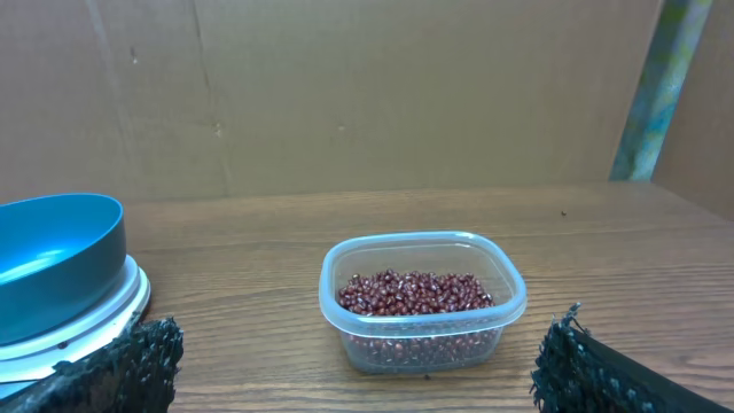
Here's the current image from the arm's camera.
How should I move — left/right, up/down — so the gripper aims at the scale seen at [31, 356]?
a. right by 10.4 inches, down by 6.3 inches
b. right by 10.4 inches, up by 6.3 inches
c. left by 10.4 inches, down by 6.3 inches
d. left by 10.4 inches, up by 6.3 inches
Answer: c. left by 10.4 inches, down by 6.3 inches
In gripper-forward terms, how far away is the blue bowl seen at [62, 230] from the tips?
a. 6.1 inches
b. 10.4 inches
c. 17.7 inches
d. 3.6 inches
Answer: b. 10.4 inches
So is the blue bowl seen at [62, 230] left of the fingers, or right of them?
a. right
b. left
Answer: b. left
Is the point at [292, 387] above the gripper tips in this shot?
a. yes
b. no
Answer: b. no
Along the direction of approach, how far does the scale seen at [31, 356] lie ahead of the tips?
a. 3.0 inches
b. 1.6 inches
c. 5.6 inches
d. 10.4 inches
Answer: c. 5.6 inches
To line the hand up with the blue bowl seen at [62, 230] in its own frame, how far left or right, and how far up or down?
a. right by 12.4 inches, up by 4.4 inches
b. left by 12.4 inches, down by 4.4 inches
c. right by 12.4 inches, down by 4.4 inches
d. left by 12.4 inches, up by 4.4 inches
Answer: b. left by 12.4 inches, down by 4.4 inches
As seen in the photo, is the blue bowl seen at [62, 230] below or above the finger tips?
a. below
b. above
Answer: b. above
